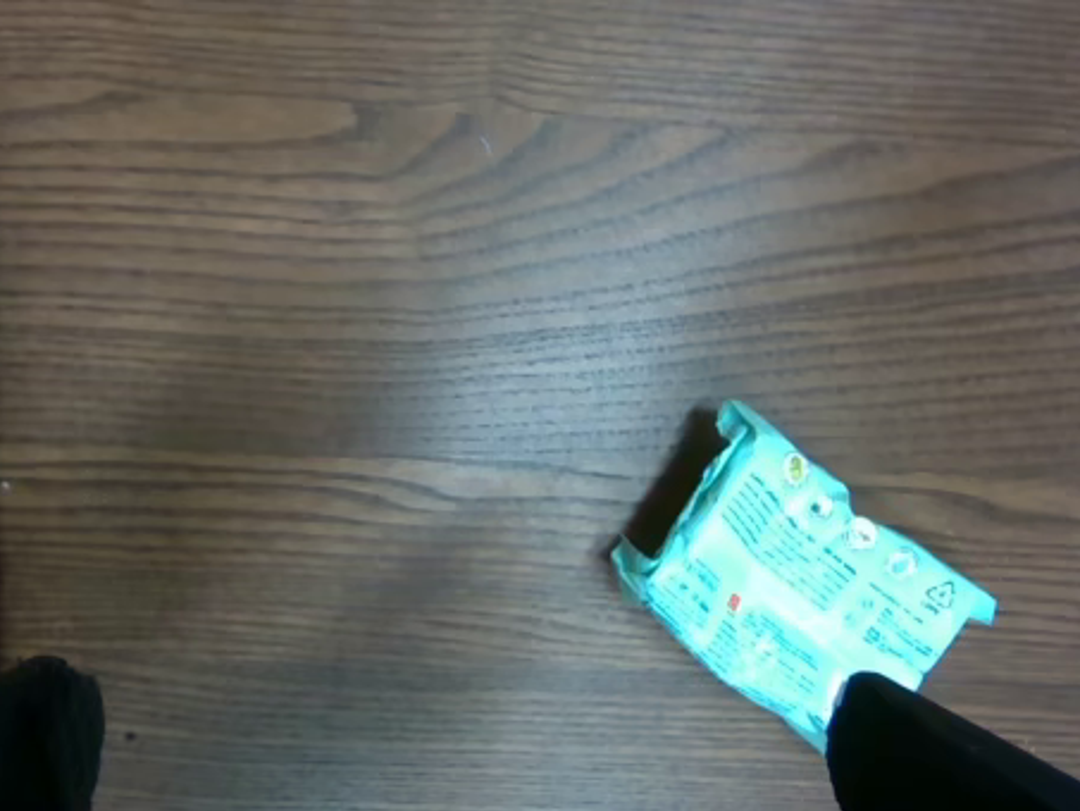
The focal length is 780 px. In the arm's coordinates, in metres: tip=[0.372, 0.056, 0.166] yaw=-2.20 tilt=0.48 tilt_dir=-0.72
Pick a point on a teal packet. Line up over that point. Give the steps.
Teal packet: pixel (797, 595)
Going straight down, the gripper lands at: (430, 542)
Error right in the picture ~ 0.119 m
Error up in the picture ~ -0.014 m
Picture right, in the arm's axes = (cos(yaw), sin(yaw)) = (cos(-2.20), sin(-2.20)) = (-0.589, -0.808)
Picture up, in the arm's axes = (-sin(yaw), cos(yaw)) = (0.808, -0.589)
Move = error right * picture right + error up * picture up = 0.119 * (-0.589, -0.808) + (-0.014) * (0.808, -0.589) = (-0.081, -0.088) m
Goal = tip + move = (0.372, 0.056) + (-0.081, -0.088) = (0.291, -0.032) m
Distance to move = sqrt((-0.081)**2 + (-0.088)**2) = 0.120 m
Lined up before the move (within 0.02 m)? 0.120 >= 0.02, so no
